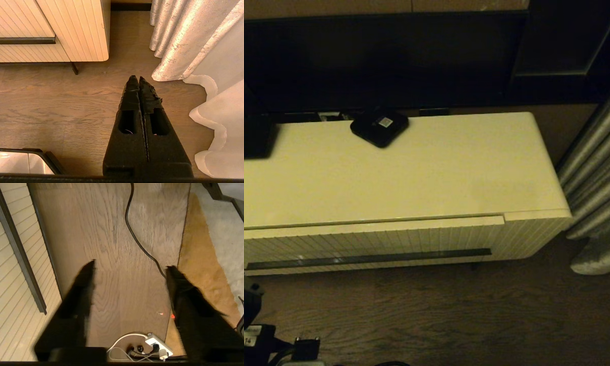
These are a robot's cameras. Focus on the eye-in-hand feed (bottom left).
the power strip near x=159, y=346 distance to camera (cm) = 89.9
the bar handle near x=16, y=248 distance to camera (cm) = 30.9
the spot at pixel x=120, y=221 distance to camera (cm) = 55.8
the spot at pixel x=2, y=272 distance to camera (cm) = 28.1
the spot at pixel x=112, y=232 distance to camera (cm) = 57.7
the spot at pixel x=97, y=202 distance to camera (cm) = 52.1
